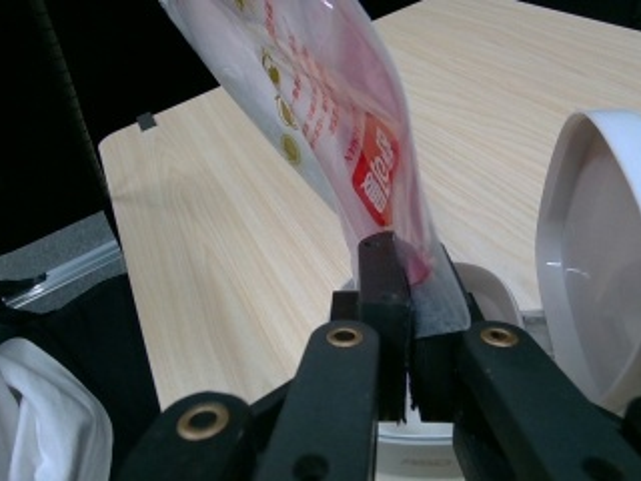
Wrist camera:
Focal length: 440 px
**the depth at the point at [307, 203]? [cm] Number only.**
39.7

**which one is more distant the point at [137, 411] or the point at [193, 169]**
point at [193, 169]

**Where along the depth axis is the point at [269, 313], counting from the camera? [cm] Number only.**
32.0

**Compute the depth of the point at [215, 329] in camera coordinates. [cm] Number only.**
32.4

